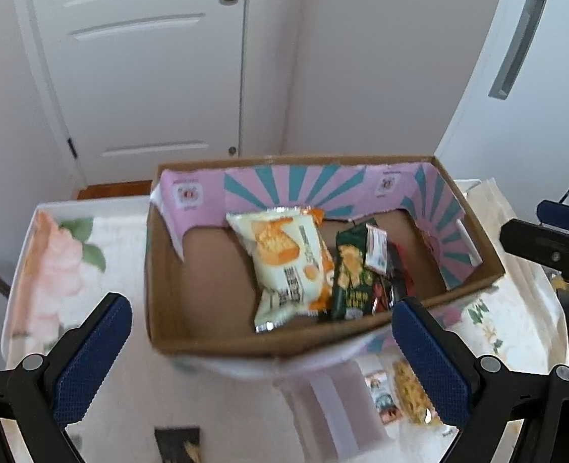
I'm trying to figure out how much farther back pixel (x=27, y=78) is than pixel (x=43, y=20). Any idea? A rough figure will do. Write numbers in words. Ten centimetres
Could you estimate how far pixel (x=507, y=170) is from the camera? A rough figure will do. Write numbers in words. Forty-nine centimetres
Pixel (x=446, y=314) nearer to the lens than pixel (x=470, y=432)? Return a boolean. False
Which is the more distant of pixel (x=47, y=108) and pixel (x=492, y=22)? Pixel (x=47, y=108)
